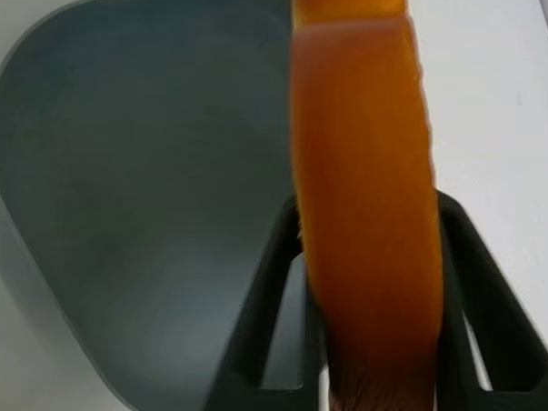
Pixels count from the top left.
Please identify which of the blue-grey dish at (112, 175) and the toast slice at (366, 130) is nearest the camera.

the toast slice

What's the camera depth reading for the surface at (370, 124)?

0.076 metres

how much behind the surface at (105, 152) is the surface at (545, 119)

0.162 metres

